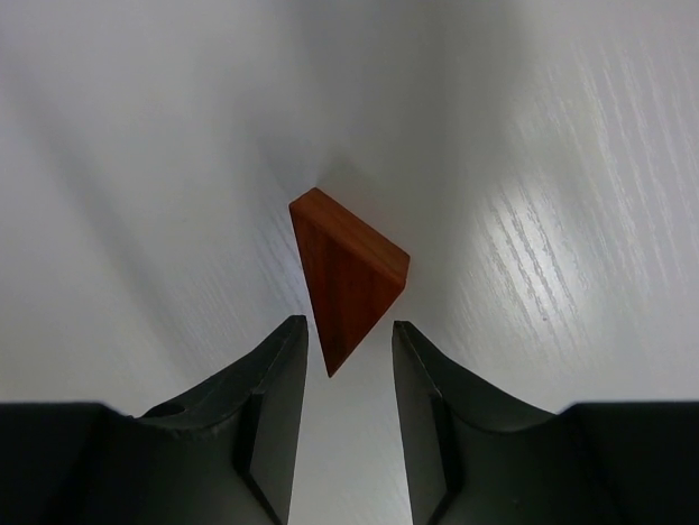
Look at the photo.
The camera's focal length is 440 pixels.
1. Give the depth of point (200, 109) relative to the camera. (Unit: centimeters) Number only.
15.0
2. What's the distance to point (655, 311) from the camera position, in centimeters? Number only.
14.5
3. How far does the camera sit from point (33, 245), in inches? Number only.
7.2
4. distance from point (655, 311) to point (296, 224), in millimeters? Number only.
122
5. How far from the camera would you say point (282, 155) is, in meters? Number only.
0.150
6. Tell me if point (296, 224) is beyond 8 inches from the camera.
No
